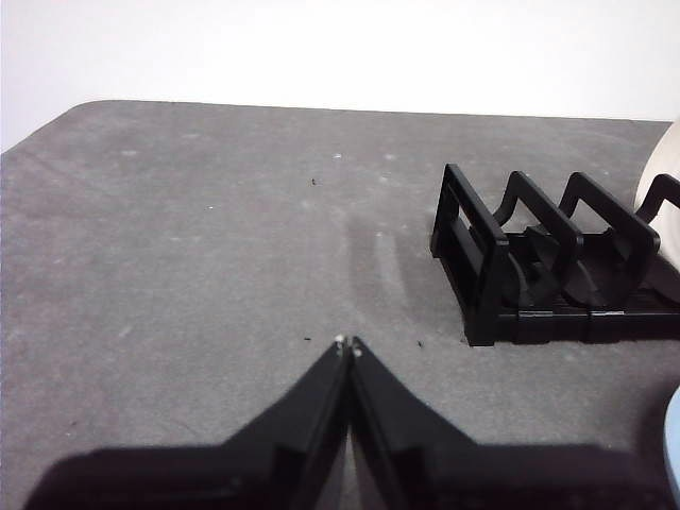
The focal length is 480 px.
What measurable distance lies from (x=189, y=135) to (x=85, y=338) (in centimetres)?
37.1

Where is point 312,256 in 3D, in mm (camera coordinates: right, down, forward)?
(-28, 1, 386)

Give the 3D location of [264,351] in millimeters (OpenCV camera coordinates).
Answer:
(-51, 58, 293)

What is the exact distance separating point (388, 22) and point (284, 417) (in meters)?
0.699

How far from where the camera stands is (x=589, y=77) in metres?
0.735

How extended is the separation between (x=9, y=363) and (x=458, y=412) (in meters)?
0.253

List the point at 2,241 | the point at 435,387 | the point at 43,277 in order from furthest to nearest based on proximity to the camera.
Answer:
the point at 2,241 → the point at 43,277 → the point at 435,387

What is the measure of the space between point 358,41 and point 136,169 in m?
0.372

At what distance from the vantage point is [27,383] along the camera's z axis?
0.863ft

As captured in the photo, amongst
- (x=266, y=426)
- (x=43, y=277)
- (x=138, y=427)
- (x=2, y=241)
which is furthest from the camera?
(x=2, y=241)

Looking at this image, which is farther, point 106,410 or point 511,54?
point 511,54

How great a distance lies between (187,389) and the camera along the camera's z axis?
266mm

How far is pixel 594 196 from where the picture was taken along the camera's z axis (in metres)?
0.350

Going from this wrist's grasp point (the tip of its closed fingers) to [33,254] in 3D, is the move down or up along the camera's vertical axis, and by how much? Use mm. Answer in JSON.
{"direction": "up", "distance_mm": 28}

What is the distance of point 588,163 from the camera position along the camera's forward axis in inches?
23.69

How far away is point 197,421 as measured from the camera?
249 mm

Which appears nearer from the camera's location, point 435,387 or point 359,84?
point 435,387

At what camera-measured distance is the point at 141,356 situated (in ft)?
0.930

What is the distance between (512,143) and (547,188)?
13.8cm

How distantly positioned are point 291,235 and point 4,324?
0.208m

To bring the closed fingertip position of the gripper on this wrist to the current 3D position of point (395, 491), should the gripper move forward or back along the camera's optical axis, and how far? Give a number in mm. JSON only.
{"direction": "back", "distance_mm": 61}

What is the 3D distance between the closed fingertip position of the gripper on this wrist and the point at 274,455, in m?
0.077

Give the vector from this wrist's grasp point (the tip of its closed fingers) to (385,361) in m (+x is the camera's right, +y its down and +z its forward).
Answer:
(0.023, 0.038, 0.161)

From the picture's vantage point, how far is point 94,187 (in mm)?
462

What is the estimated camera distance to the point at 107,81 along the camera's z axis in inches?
27.48

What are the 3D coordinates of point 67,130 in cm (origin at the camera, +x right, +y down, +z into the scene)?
(-34.4, -15.4, 59.5)

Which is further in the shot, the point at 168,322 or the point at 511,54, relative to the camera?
the point at 511,54
